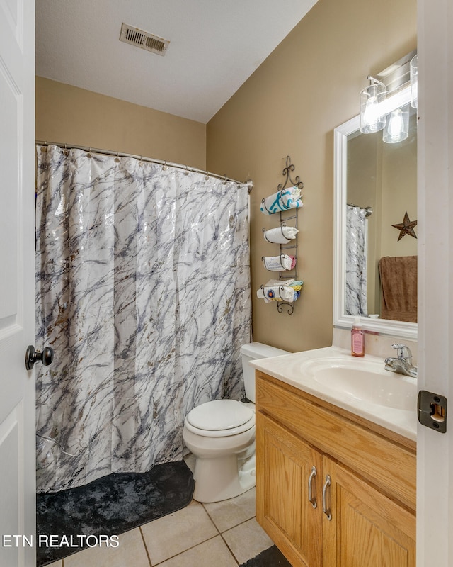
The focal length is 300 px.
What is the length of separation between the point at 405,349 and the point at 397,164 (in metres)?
0.78

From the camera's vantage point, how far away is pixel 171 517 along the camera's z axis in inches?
58.9

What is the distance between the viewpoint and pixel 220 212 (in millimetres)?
2143

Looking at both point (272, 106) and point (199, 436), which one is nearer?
point (199, 436)

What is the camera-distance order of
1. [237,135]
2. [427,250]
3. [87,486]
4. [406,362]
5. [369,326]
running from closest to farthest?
[427,250] < [406,362] < [369,326] < [87,486] < [237,135]

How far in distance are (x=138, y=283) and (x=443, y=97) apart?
1619mm

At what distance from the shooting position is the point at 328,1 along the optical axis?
1592 mm

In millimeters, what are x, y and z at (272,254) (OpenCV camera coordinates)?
(312, -196, 2045)

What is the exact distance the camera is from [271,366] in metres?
1.26

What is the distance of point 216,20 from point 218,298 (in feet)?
5.56

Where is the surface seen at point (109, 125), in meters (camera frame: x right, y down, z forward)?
(-0.95, -1.28, 2.43)

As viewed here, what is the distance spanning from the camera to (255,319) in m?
2.25

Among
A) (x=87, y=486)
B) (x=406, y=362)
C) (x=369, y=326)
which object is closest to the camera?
(x=406, y=362)

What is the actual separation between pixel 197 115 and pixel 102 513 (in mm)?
2970

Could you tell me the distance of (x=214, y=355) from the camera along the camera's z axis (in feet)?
6.96

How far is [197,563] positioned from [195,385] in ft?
3.05

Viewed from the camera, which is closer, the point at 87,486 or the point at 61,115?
the point at 87,486

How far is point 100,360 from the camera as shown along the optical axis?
174 centimetres

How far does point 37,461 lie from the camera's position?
1.61 m

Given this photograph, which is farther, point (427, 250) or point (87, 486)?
point (87, 486)

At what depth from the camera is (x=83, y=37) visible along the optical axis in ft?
6.19

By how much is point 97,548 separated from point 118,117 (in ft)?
9.18

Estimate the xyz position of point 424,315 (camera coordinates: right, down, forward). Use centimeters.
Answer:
(33, 5, 50)
